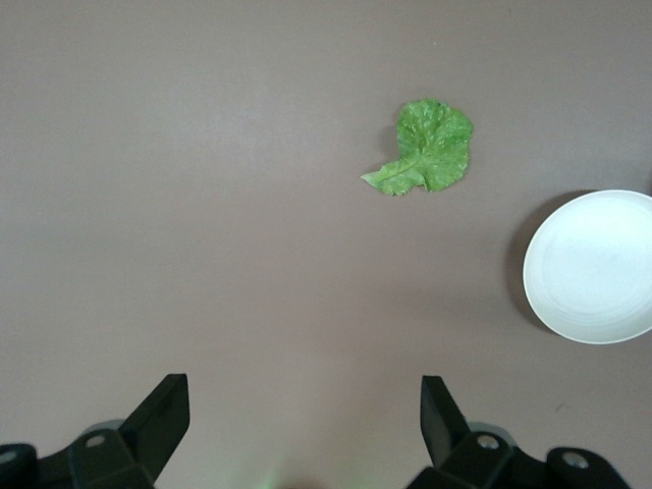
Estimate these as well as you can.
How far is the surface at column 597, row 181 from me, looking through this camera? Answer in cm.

56.2

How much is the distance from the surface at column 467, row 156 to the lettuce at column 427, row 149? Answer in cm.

5.9

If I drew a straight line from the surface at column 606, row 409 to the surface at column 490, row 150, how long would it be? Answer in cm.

44.6

